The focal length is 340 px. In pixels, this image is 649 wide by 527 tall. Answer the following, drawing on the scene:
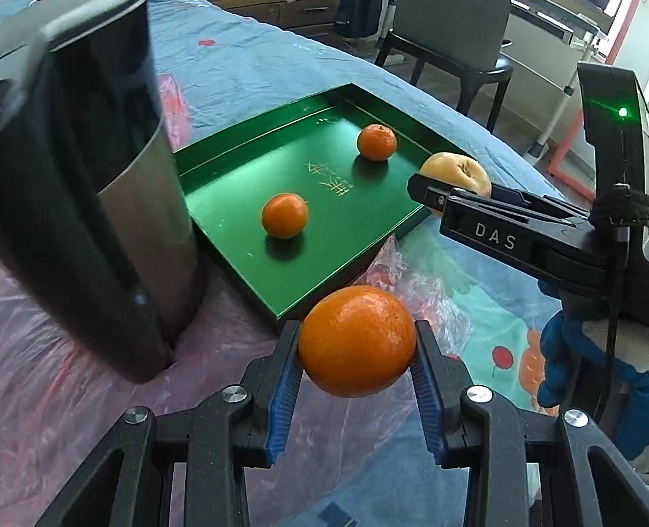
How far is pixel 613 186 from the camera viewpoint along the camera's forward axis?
8.9cm

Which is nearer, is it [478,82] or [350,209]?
[350,209]

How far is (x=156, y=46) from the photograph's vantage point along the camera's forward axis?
1.870 ft

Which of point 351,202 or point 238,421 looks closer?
point 238,421

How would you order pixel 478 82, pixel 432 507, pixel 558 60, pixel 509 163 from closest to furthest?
pixel 432 507, pixel 509 163, pixel 478 82, pixel 558 60

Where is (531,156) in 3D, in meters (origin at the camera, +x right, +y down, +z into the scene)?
(0.980, -0.504, 1.323)

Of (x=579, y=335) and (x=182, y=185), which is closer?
(x=579, y=335)

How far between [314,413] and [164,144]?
19.3 cm

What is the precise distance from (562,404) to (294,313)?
19.0 centimetres

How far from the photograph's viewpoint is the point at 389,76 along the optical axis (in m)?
0.531

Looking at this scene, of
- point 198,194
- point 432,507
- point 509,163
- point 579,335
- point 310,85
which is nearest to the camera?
point 579,335

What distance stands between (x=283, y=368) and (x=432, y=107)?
498mm

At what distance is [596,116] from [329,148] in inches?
12.82

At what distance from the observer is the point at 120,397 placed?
0.199m

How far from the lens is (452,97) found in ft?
5.350

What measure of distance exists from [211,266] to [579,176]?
179.1 centimetres

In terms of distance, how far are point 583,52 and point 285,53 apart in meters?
1.405

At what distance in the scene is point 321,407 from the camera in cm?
21.4

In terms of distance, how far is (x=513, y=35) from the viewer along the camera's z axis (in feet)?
3.792

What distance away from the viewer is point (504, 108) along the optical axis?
1471 mm

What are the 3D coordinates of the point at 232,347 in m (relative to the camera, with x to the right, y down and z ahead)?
(-0.067, 0.061, 0.230)

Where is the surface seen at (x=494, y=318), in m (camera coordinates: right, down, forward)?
(0.155, 0.053, 0.278)

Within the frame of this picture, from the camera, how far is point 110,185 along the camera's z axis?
130 millimetres
